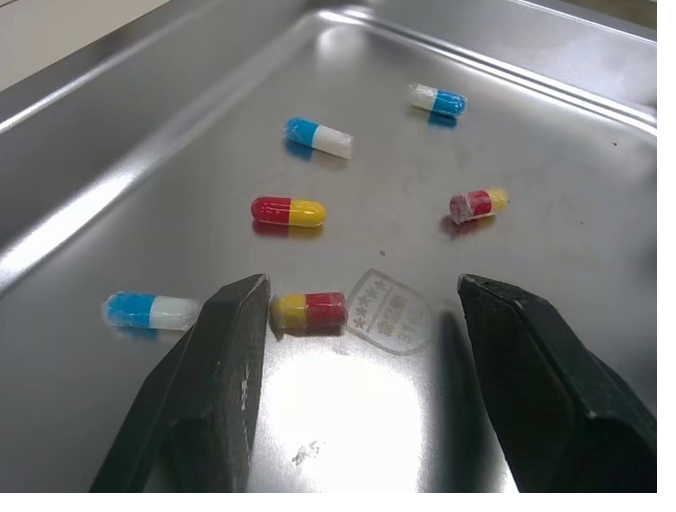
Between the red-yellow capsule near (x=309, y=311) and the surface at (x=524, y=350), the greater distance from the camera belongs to the red-yellow capsule near (x=309, y=311).
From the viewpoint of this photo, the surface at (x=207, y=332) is 77 millimetres away.
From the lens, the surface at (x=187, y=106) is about 136 millimetres away.
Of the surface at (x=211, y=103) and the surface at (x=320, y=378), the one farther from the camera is the surface at (x=211, y=103).
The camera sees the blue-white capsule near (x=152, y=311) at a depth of 90 millimetres.
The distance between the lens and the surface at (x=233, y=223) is 115 millimetres.
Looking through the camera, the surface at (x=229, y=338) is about 75 millimetres away.
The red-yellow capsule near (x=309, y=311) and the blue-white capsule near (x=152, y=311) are 35 millimetres apart.
